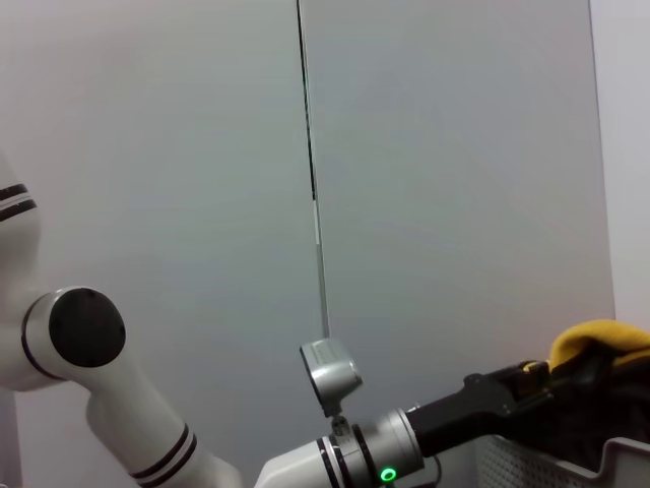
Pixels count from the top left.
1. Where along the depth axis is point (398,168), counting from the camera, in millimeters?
About 804 millimeters.
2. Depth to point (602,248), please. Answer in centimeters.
About 86.3 centimeters.
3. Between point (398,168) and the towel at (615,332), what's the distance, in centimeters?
About 33.0 centimeters.
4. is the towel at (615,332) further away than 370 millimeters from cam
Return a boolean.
True
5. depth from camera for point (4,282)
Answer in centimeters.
About 46.8 centimeters.
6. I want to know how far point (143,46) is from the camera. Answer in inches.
About 30.5 inches.
